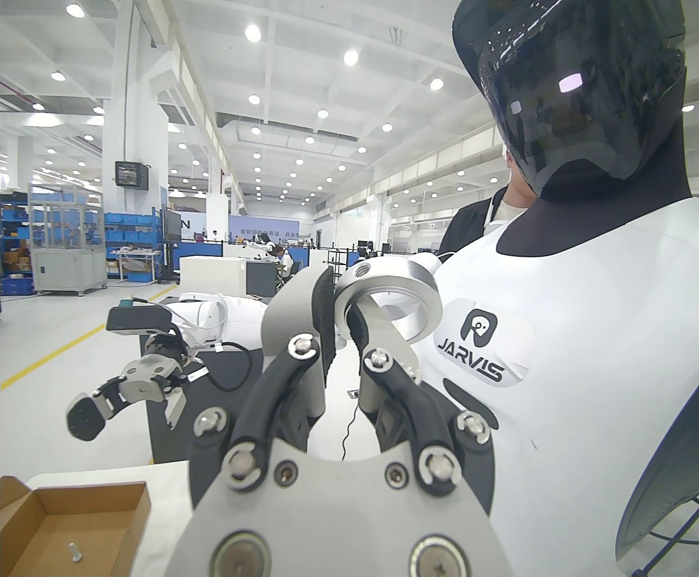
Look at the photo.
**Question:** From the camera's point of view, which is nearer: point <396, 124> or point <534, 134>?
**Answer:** Of point <396, 124> and point <534, 134>, the shallower in depth is point <534, 134>.

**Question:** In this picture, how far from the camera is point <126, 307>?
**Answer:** From the viewpoint of this photo, point <126, 307> is 0.32 m away.

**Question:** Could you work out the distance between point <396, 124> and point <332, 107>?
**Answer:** distance from point <396, 124> to point <332, 107> is roughly 1.64 m

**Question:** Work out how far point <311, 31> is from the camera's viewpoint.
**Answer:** Seen from the camera, point <311, 31> lies at a depth of 3.90 m.

